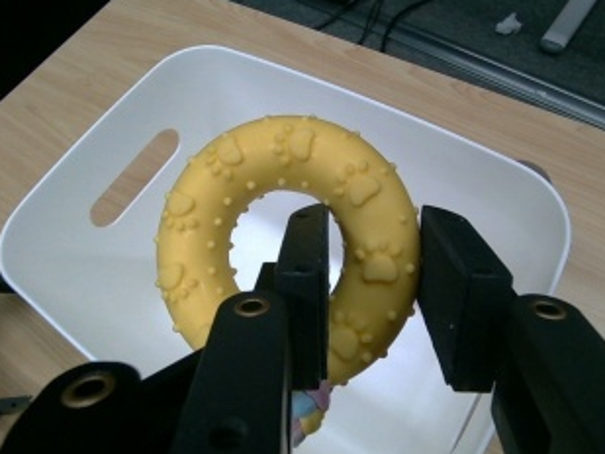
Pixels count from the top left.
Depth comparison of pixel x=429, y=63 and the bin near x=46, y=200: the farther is pixel x=429, y=63.
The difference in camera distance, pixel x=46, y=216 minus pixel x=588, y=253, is -0.054m.
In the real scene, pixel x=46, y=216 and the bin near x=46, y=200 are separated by 0.010m, point to point.
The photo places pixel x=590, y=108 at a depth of 1.024m.
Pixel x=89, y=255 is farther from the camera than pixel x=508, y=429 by 0.227m.
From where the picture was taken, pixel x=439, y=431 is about 0.284m away.
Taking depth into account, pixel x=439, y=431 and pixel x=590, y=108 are 1.077m apart.
